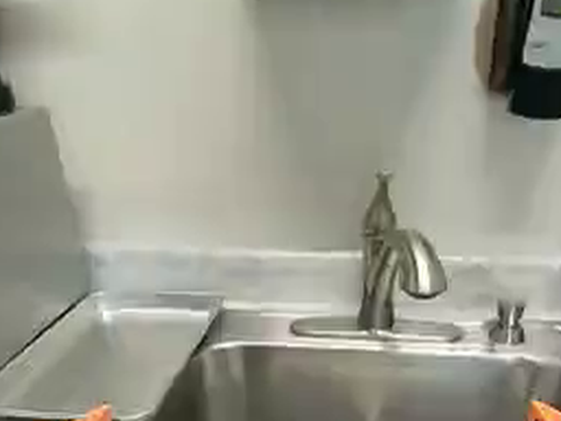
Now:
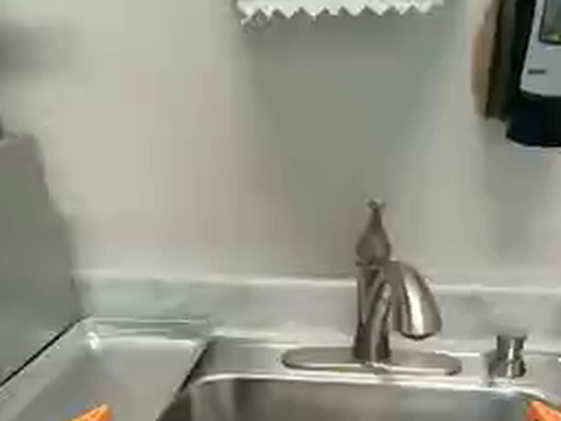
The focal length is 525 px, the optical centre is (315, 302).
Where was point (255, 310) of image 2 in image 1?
[263, 281]
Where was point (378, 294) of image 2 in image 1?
[383, 264]
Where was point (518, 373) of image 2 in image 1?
[517, 340]
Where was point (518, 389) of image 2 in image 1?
[517, 355]
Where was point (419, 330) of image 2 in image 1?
[426, 290]
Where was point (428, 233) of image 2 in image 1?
[431, 206]
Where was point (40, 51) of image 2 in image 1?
[55, 26]
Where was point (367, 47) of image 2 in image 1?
[374, 21]
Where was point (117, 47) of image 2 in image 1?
[127, 21]
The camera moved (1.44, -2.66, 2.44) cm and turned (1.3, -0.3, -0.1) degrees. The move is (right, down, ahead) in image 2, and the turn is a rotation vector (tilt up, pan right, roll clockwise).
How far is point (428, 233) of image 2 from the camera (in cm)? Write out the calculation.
Match in image 1: (431, 206)
Lens distortion: small
Without the rotation = (431, 206) rotated by (-1.3, 0.3, 0.1) degrees = (434, 218)
Parallax in y = 218 − 233 = -15 px
Pixels from centre = 218 − 302 = -84 px
Depth = (focal length × move down − pixels from centre × move ahead) / parallax = (525 × (-2.66) − (-84) × 2.44) / (-15) = (-1396.5 − (-204.96)) / (-15) = -1191.54 / (-15) = 79.4 cm
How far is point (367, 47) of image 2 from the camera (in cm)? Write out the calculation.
Match in image 1: (374, 21)
Lens distortion: small
Without the rotation = (374, 21) rotated by (-1.3, 0.3, 0.1) degrees = (377, 36)
Parallax in y = 36 − 47 = -11 px
Pixels from centre = 36 − 302 = -266 px
Depth = (focal length × move down − pixels from centre × move ahead) / parallax = (525 × (-2.66) − (-266) × 2.44) / (-11) = (-1396.5 − (-649.04)) / (-11) = -747.46 / (-11) = 68.0 cm
